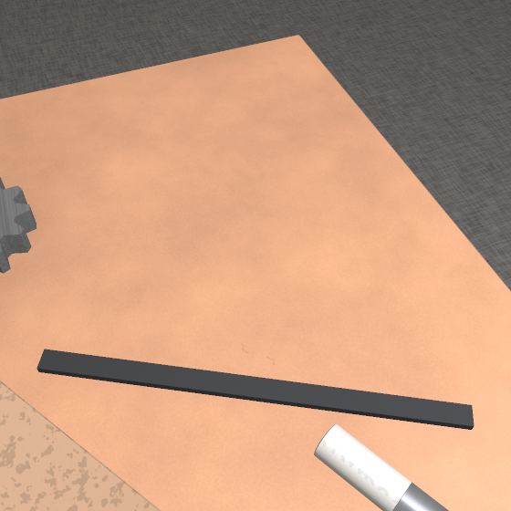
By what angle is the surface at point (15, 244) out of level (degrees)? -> roughly 90 deg
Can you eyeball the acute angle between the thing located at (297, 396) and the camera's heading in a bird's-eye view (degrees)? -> roughly 85 deg
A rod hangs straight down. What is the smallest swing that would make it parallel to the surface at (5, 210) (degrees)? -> roughly 90 deg
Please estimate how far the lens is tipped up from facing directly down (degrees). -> roughly 39 deg
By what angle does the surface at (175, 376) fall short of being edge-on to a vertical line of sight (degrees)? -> roughly 90 deg
